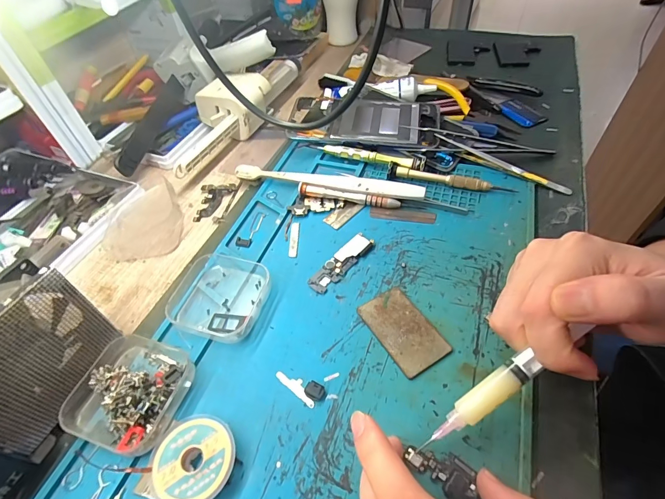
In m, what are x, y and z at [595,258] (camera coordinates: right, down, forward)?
(0.132, 0.004, 0.180)

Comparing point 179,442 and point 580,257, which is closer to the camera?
point 580,257

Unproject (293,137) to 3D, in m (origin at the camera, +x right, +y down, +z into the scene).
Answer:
(-0.041, -0.117, 0.376)

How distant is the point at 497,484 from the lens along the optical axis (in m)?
0.176

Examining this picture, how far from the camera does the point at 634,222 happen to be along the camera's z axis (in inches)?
33.05

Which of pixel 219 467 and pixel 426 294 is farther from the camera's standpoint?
pixel 426 294

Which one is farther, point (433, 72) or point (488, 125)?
point (433, 72)

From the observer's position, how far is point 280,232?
1.038 ft

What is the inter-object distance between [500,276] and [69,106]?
0.440 meters

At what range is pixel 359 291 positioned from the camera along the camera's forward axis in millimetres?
274

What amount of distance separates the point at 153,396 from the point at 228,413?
0.046 metres

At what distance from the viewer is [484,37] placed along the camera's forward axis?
53.3 cm

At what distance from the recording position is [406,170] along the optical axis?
0.344m

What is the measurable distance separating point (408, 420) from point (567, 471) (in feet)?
0.278

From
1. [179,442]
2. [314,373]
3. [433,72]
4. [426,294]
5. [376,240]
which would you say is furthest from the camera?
[433,72]

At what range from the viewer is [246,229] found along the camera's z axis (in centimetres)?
32.1

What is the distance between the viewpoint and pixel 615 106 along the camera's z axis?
2.033 m

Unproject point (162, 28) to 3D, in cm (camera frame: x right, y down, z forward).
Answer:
(-22.4, -29.2, 47.6)

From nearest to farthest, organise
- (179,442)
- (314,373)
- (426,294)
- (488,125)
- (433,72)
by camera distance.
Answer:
(179,442), (314,373), (426,294), (488,125), (433,72)

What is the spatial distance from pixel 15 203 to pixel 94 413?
0.244 metres

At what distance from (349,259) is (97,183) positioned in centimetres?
29.2

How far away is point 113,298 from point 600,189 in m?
1.284

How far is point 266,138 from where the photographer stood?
0.420 m
